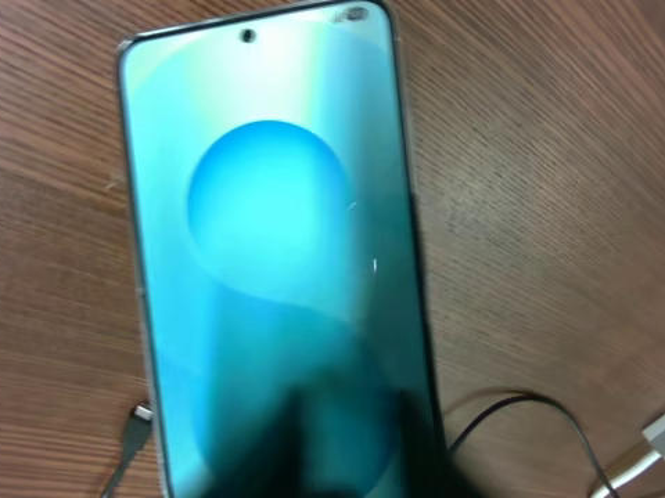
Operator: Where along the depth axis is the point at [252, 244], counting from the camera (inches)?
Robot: Estimated at 4.0 inches.
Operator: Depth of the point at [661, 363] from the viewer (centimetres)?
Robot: About 29.7 centimetres.
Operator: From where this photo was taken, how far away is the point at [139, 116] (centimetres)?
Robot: The camera is 10.1 centimetres from the point at [139, 116].
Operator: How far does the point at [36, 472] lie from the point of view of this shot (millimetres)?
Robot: The depth is 228 millimetres.
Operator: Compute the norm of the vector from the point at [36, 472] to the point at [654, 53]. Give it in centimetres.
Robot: Estimated: 33.4 centimetres.
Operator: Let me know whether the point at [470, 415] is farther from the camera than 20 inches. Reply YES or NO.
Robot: NO.
